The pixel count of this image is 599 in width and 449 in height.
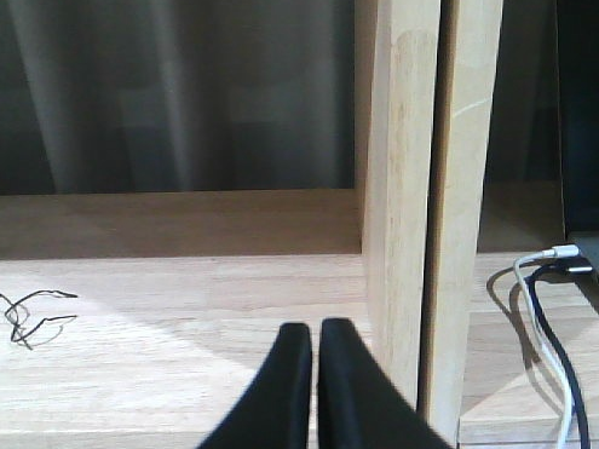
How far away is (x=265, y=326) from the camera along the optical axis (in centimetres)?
39.2

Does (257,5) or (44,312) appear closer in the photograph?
(44,312)

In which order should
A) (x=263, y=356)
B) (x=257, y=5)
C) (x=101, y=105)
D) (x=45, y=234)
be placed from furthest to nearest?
(x=101, y=105) → (x=257, y=5) → (x=45, y=234) → (x=263, y=356)

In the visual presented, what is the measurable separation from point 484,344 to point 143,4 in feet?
1.44

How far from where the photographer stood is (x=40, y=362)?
37.0cm

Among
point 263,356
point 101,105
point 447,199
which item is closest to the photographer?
point 447,199

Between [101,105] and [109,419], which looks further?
[101,105]

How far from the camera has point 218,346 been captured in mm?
376

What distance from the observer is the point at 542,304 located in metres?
0.41

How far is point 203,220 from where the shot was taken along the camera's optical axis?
1.745ft

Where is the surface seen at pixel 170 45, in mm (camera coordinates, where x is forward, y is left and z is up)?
(595, 128, 177)

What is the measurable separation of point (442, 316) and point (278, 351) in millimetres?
200

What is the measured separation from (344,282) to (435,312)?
15.0 cm

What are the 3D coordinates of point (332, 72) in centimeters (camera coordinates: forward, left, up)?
(60.7, -3.3, 15.5)

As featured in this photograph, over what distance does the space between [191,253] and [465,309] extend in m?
0.25

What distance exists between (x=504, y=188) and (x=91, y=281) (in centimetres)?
37.8

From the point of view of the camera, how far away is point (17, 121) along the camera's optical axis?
0.64 meters

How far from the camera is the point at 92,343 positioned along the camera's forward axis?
1.260 feet

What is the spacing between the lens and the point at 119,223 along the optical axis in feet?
1.75

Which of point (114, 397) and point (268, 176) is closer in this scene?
point (114, 397)

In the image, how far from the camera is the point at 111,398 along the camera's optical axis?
341 mm

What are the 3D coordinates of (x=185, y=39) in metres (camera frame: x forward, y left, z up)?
(0.593, 0.112, 0.182)

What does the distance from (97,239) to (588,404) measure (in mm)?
381
